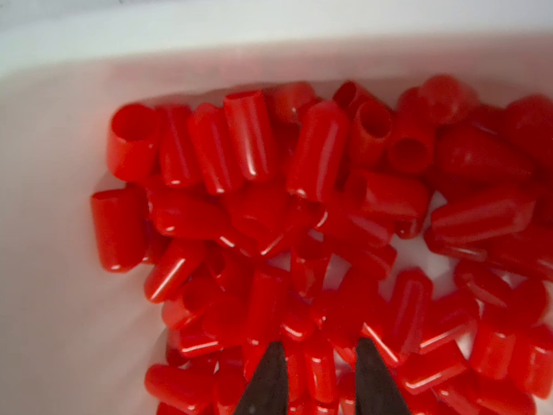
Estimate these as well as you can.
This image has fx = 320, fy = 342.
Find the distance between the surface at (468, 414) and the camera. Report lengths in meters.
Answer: About 0.110 meters
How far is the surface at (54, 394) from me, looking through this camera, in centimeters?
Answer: About 10.0 centimeters
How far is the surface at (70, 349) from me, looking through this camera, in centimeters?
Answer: About 10.3 centimeters
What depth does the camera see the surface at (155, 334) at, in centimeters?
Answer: About 13.4 centimeters
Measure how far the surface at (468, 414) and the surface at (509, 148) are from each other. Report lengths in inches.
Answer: About 3.6 inches
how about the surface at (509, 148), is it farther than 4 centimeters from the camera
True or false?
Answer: True
